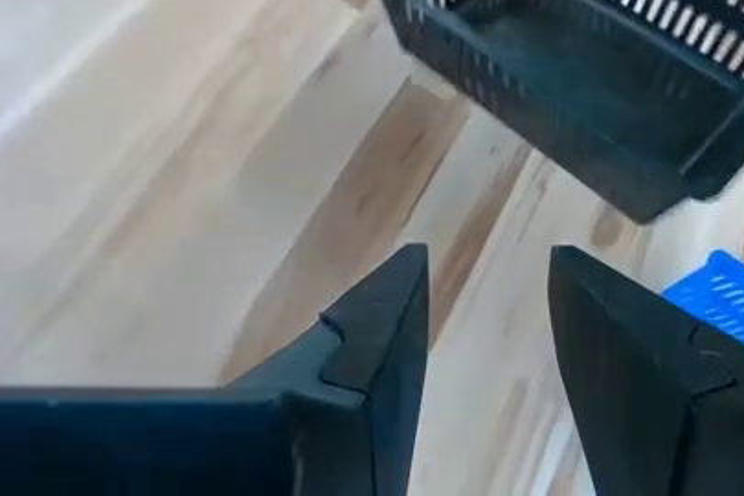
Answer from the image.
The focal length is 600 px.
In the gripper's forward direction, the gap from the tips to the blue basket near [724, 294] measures 8 in.
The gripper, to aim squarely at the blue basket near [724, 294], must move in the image down.
